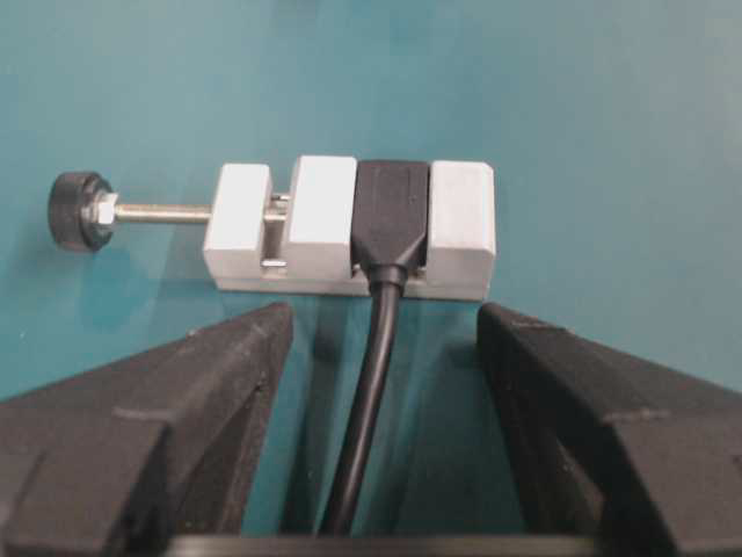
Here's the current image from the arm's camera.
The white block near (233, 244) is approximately 1.1 centimeters in width.
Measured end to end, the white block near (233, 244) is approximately 2.5 centimeters.
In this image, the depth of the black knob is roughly 15.2 centimeters.
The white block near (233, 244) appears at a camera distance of 14.7 centimeters.
